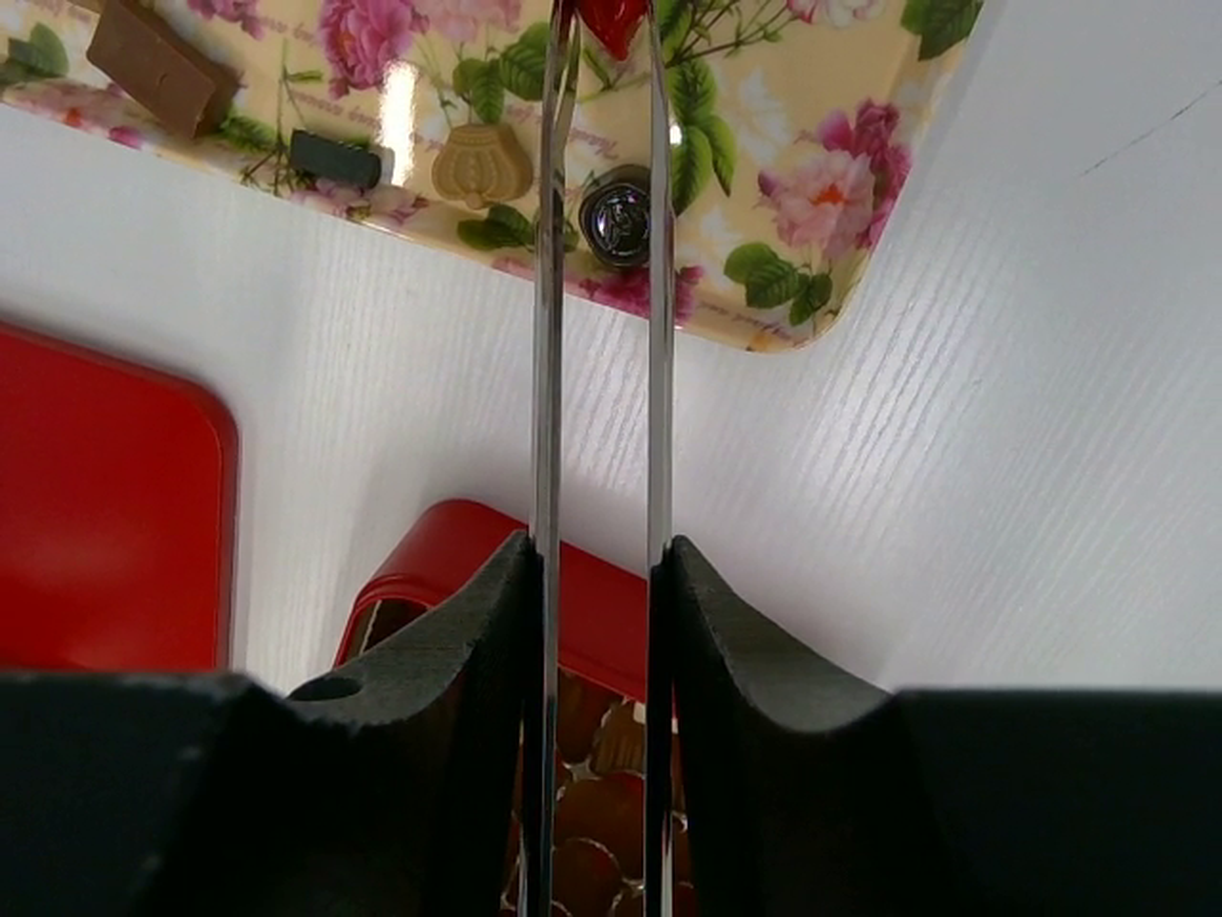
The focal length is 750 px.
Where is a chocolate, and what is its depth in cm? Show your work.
Position in the image: (184, 86)
Opposite edges: (135, 99), (182, 38)
Apparent size = √((182 - 135)² + (99 - 38)²) = 77 px
True size ≈ 2.3 cm
Distance = focal length × true size / apparent size = 750 × 2.3 / 77 = 22.4 cm
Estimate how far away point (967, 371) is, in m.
0.23
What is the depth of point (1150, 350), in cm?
22.0
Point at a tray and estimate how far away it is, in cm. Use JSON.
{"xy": [804, 100], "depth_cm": 20.5}
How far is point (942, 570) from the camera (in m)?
0.26
